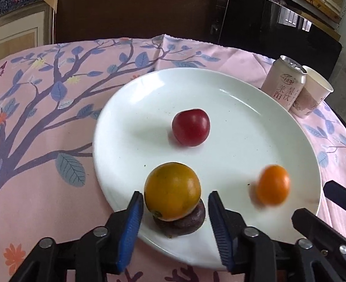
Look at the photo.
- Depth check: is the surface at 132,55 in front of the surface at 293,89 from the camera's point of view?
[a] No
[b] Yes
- a
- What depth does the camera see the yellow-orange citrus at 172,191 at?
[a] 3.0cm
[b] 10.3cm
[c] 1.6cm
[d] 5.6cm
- b
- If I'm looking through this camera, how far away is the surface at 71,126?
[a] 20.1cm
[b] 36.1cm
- a
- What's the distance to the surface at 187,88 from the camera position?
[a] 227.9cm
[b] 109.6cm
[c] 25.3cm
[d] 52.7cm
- c
